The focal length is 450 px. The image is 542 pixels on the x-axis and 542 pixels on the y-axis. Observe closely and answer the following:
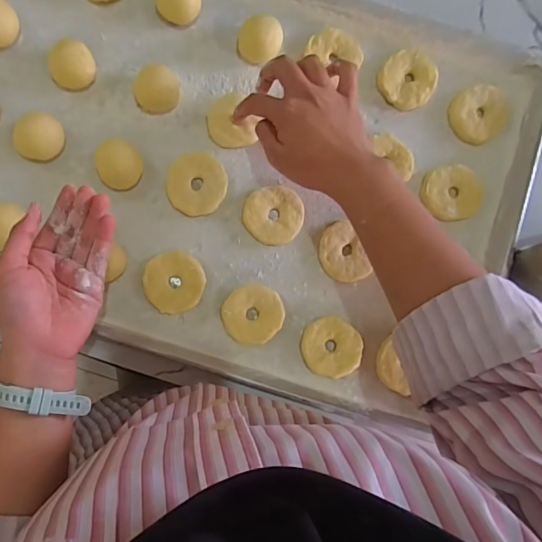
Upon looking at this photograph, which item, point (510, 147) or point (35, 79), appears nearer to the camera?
point (35, 79)

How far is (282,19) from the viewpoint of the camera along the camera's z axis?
1.592 feet

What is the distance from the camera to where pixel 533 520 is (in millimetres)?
246

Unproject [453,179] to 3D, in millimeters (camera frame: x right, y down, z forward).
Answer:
(180, -91, 494)

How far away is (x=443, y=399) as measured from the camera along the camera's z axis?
35.2 cm

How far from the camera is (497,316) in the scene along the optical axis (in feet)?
1.058

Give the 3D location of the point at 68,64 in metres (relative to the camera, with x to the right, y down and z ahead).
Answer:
(-0.193, -0.194, 0.411)

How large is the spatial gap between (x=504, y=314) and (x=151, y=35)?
0.409 m

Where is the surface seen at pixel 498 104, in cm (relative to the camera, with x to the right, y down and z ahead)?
(22.8, -17.0, 51.2)

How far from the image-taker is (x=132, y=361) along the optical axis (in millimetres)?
411

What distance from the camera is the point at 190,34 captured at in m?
0.464

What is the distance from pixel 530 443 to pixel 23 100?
498mm

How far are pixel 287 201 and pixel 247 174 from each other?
0.162 feet

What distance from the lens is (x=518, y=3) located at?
0.552m

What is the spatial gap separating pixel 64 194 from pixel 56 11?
0.235 meters

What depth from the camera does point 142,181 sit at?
1.415 ft

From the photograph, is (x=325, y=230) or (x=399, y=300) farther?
(x=325, y=230)

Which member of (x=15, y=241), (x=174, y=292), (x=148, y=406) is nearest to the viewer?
(x=15, y=241)

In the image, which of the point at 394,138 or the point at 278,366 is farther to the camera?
the point at 394,138

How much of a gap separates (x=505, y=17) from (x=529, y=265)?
11.32 inches

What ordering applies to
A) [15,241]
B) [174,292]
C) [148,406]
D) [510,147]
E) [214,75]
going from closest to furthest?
[15,241] < [148,406] < [174,292] < [214,75] < [510,147]

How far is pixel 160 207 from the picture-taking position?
434 mm

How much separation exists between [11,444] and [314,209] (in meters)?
0.338
